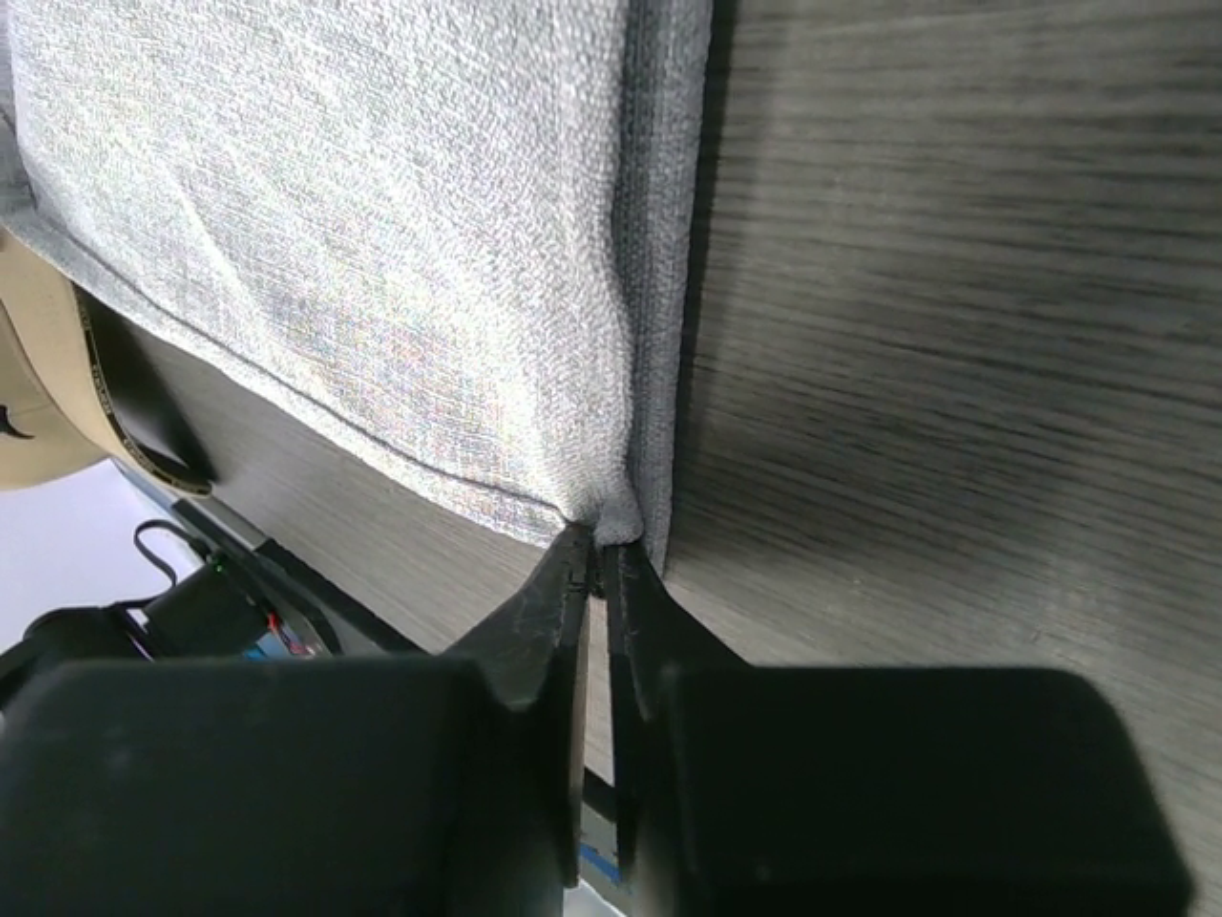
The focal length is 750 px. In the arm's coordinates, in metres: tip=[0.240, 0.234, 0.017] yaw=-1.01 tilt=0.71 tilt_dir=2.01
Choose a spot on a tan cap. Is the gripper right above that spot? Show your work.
Tan cap: pixel (62, 425)
Going straight down, the gripper lands at: (618, 530)
Offset right in the picture ≈ -0.346 m
Offset up in the picture ≈ -0.151 m (measured parallel to the ground, though from here the point appears above the landing spot)
Picture right, in the arm's axes = (cos(yaw), sin(yaw)) = (cos(-1.01), sin(-1.01)) = (0.532, -0.847)
Picture up, in the arm's axes = (-sin(yaw), cos(yaw)) = (0.847, 0.532)
Move = offset right × picture right + offset up × picture up = -0.346 × (0.532, -0.847) + (-0.151) × (0.847, 0.532) = (-0.312, 0.213) m
Goal = tip + move = (0.240, 0.234) + (-0.312, 0.213) = (-0.072, 0.447) m
Distance to move = √((-0.312)² + 0.213²) = 0.378 m
Lined up (within 0.02 m)? 0.378 ≥ 0.02, so no
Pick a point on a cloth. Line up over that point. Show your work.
Cloth: pixel (409, 211)
Going straight down, the gripper lands at: (618, 530)
Offset right in the picture ≈ -0.036 m
Offset up in the picture ≈ 0.061 m
Picture right, in the arm's axes = (cos(yaw), sin(yaw)) = (cos(-1.01), sin(-1.01)) = (0.532, -0.847)
Picture up, in the arm's axes = (-sin(yaw), cos(yaw)) = (0.847, 0.532)
Move = offset right × picture right + offset up × picture up = -0.036 × (0.532, -0.847) + 0.061 × (0.847, 0.532) = (0.033, 0.063) m
Goal = tip + move = (0.240, 0.234) + (0.033, 0.063) = (0.273, 0.297) m
Distance to move = √(0.033² + 0.063²) = 0.071 m
Already lined up (within 0.02 m)? 0.071 ≥ 0.02, so no
